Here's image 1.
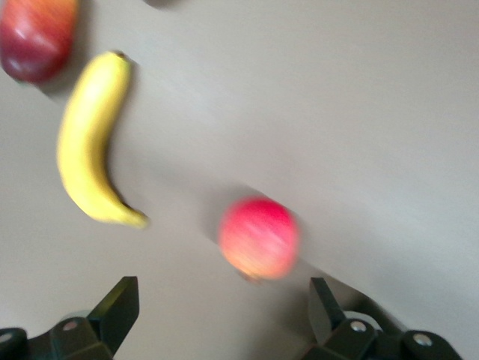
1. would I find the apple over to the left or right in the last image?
left
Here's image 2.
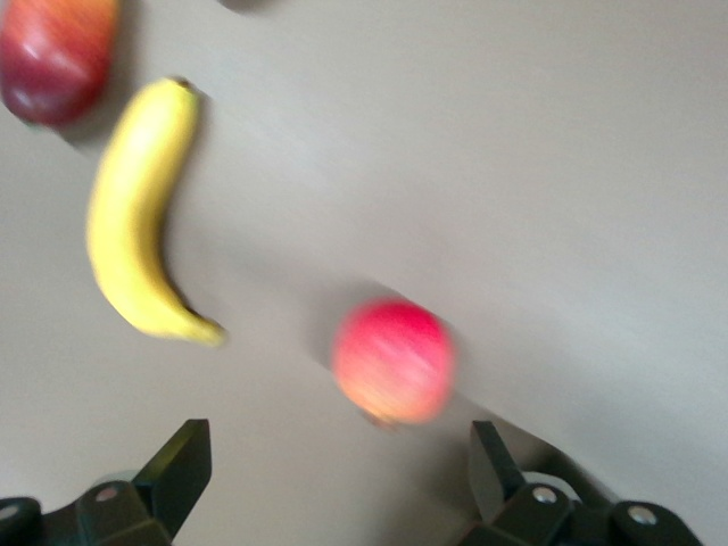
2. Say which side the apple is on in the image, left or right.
left
